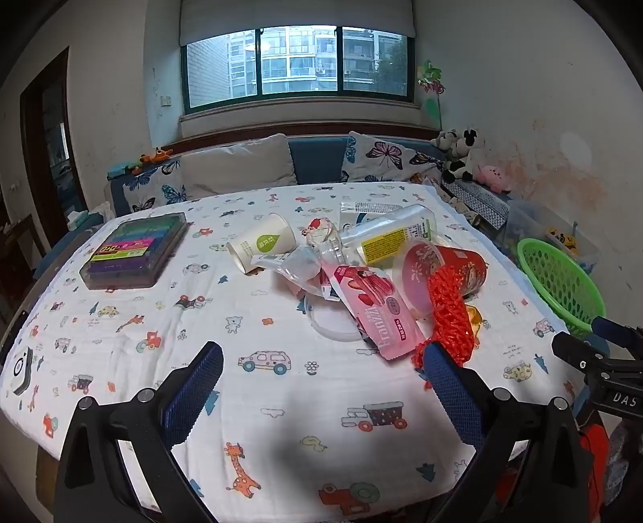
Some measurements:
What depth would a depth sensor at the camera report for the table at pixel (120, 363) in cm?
21.3 cm
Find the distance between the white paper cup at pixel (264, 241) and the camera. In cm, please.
33.3 cm
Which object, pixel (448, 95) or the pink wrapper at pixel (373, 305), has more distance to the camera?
Pixel (448, 95)
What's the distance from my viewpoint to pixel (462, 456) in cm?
14.4 cm
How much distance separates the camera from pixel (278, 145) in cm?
114.6 cm
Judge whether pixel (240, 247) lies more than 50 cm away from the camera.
No
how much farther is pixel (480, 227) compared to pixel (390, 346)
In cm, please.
88.3 cm
